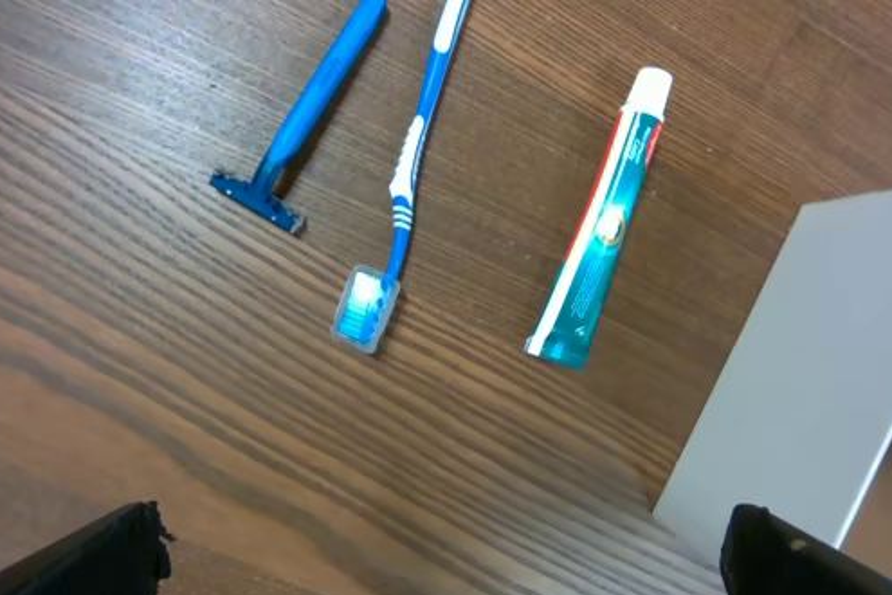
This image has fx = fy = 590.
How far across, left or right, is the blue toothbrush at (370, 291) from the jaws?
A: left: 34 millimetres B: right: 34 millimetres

A: left: 34 millimetres

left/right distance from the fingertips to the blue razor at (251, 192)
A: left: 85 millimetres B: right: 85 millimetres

A: left: 85 millimetres

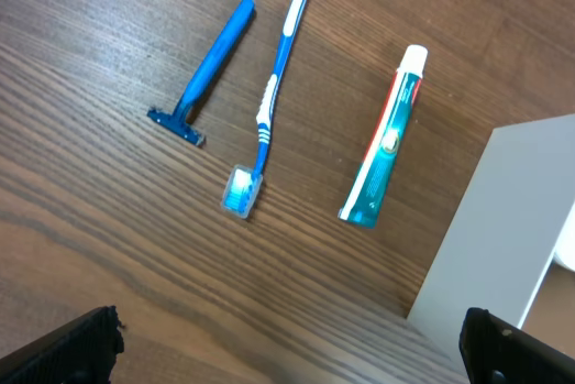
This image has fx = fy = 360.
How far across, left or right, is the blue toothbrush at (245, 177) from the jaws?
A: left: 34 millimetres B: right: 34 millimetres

A: left: 34 millimetres

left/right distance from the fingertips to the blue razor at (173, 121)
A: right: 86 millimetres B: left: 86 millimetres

B: left: 86 millimetres

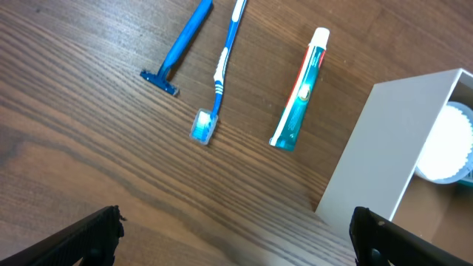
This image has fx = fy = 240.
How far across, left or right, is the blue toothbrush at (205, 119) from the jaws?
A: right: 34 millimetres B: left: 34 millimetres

B: left: 34 millimetres

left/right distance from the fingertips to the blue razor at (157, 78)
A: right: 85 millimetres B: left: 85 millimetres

B: left: 85 millimetres

